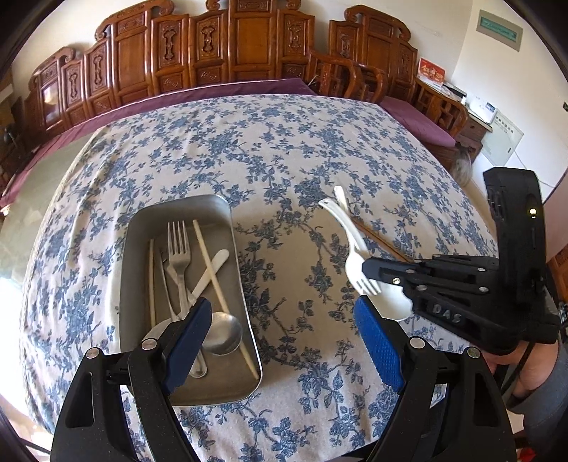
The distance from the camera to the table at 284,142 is 40 cm.
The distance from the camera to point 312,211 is 30 cm.
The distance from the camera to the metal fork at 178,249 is 24 cm.
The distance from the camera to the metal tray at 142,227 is 22 cm.
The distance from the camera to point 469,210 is 37 cm.
